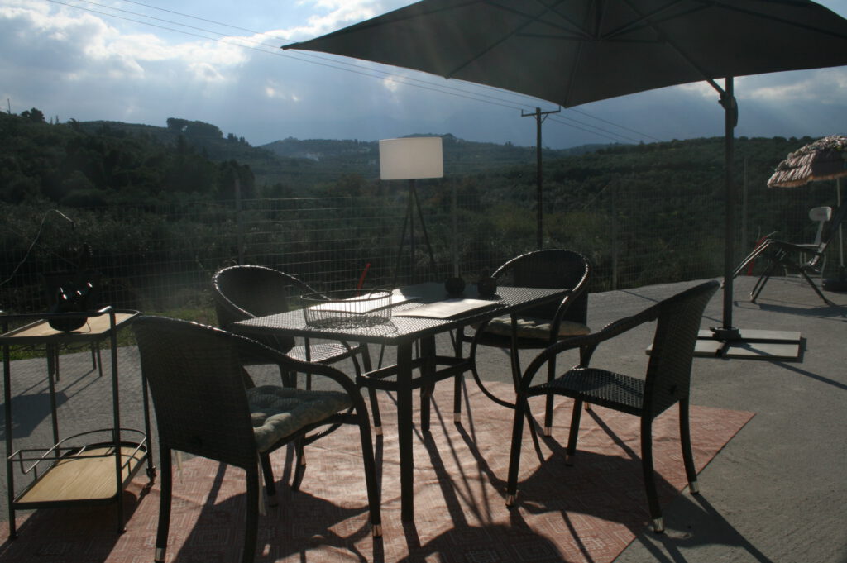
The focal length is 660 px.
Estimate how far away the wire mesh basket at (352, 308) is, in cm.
234.8
